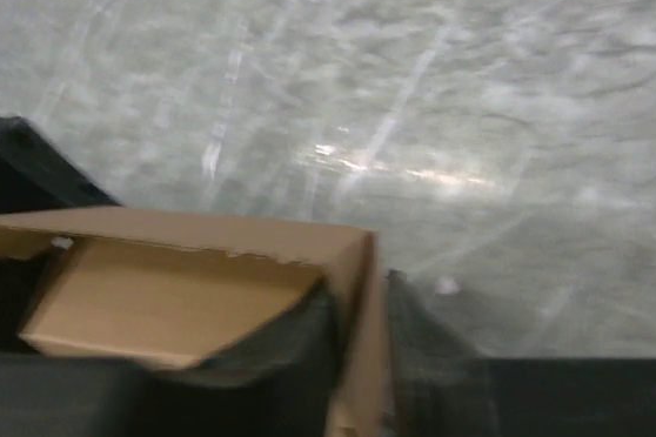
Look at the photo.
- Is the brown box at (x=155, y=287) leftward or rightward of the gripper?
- From what I can see, left.
